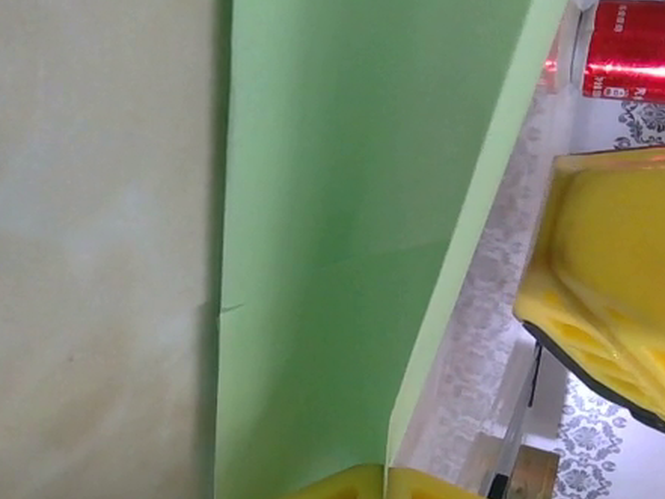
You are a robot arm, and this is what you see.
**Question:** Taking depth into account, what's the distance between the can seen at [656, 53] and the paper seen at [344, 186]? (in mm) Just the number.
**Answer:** 384

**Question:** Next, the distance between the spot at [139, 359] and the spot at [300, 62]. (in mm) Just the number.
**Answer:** 36

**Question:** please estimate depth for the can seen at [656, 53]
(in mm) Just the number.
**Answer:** 373

